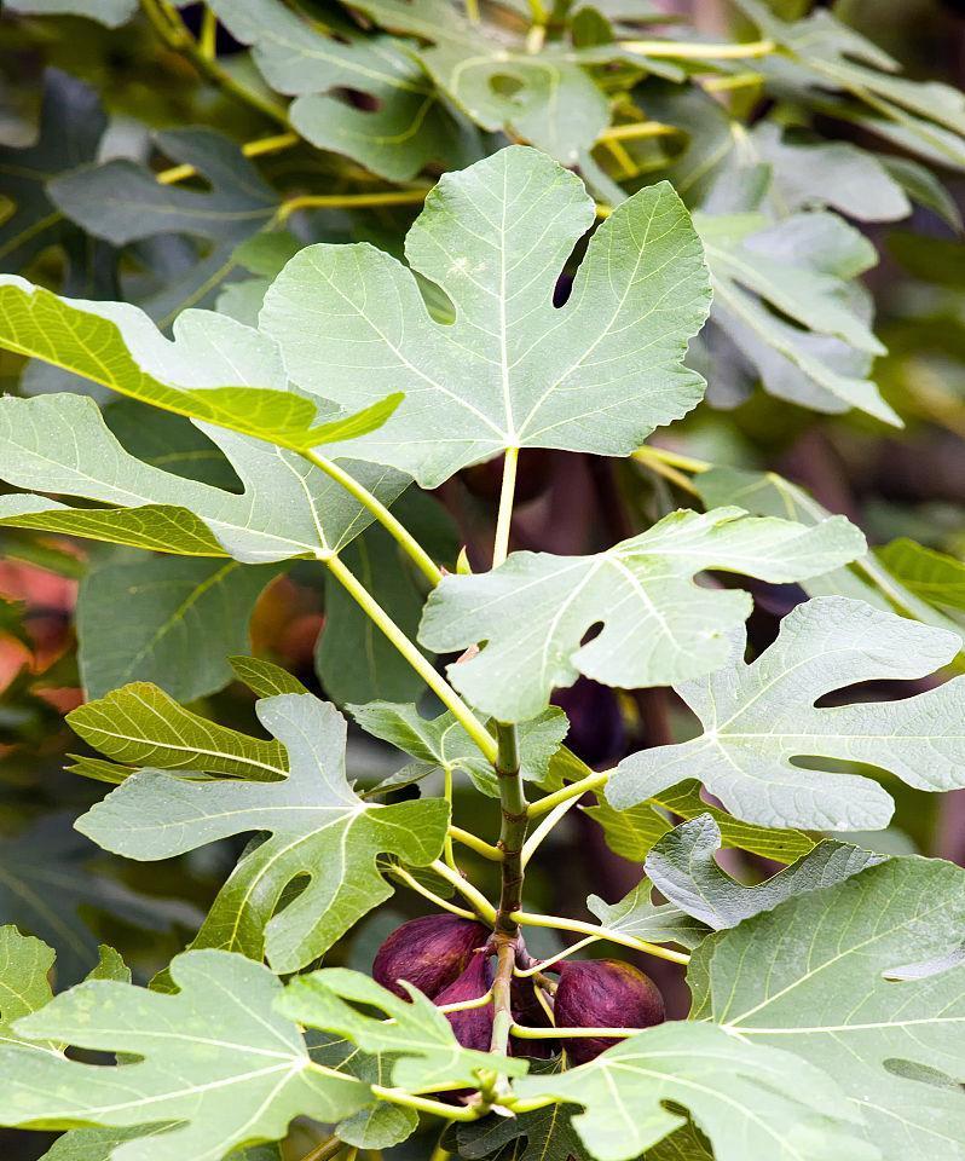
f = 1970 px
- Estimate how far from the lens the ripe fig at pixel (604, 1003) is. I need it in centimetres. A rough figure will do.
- That's 72 cm.
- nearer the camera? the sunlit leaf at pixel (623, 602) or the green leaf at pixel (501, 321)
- The closer one is the sunlit leaf.
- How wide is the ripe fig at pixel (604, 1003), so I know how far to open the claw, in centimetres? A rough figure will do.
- I'd estimate 4 cm.
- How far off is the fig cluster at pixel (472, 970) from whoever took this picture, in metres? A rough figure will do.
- The camera is 0.73 m from the fig cluster at pixel (472, 970).
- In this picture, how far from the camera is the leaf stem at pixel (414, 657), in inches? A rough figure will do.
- Around 28 in.
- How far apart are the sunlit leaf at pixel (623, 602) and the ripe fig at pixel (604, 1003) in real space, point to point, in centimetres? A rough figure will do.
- Approximately 17 cm.
